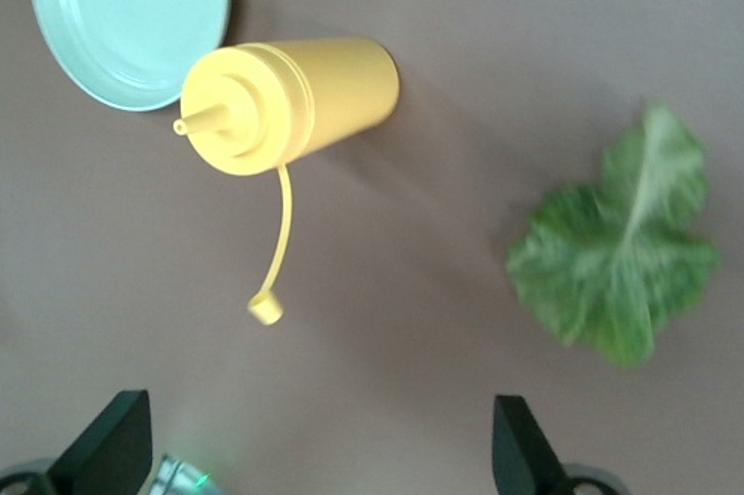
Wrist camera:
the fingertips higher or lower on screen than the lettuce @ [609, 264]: lower
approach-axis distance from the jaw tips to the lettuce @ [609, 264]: 0.206 m
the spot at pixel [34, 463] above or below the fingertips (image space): below
